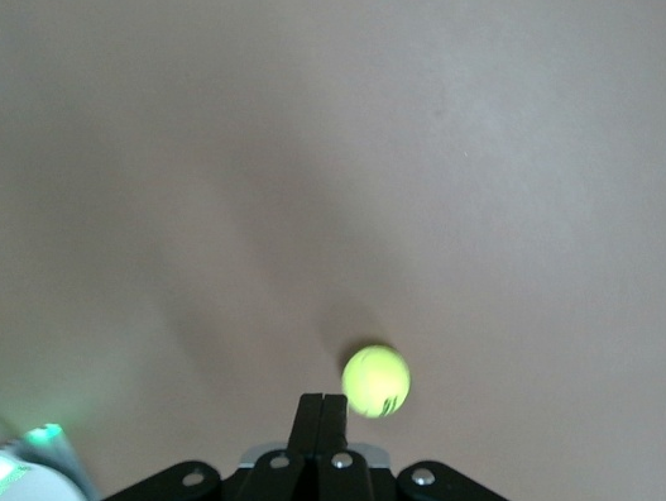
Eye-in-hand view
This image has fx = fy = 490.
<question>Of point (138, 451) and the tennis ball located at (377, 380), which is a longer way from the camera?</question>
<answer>point (138, 451)</answer>
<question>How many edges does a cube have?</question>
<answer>A cube has 12 edges.</answer>
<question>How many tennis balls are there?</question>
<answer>One tennis ball.</answer>
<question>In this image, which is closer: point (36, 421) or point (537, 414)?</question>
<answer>point (537, 414)</answer>
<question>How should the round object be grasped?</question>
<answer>Open the jaws wide enough to go around it, then close gently on opposite sides so it doesn't roll away.</answer>
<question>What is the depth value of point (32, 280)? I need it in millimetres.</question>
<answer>520 mm</answer>
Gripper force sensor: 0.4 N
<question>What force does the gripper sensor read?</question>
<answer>The gripper force sensor reads 0.4 N.</answer>
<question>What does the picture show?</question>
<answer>A yellow-green tennis ball lies on a plain greyish surface near the tip of a closed black gripper, with a pale object glowing green in the bottom left corner.</answer>
